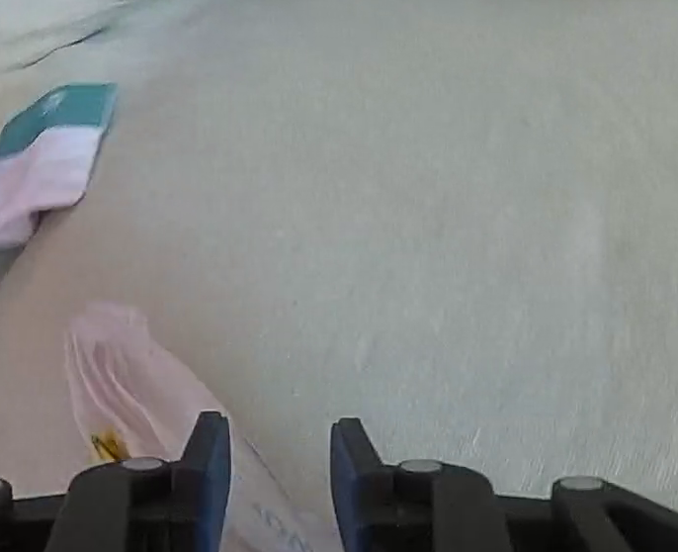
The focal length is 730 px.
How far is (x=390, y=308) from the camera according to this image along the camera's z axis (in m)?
0.258

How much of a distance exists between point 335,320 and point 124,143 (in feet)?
0.759

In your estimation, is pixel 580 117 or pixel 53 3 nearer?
pixel 580 117

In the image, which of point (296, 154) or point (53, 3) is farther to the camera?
point (53, 3)

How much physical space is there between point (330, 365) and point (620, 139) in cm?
13.1

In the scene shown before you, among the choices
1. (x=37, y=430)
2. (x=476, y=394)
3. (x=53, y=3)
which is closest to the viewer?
(x=476, y=394)

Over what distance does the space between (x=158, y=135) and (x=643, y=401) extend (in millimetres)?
313

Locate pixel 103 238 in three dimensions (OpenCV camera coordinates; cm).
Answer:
(-12.7, -2.0, 38.1)

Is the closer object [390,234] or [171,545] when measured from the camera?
[171,545]

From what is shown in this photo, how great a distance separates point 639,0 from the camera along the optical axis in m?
0.279

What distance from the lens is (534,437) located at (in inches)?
8.06

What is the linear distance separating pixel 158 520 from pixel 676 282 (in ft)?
0.573

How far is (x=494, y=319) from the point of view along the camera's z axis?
0.235 m

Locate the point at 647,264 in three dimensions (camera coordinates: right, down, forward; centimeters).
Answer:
(9.7, -0.3, 21.7)

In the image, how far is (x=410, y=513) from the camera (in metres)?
0.099

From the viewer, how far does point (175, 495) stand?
3.93 inches

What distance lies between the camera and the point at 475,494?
0.303ft

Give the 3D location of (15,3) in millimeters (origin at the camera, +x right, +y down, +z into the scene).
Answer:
(-282, -242, 572)

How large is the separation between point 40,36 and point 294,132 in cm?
39.1

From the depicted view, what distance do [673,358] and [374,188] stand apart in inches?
5.60

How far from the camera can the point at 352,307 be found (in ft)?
0.877

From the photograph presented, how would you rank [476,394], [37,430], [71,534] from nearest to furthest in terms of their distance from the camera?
[71,534] → [476,394] → [37,430]

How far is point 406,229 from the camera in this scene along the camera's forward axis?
27.5 centimetres
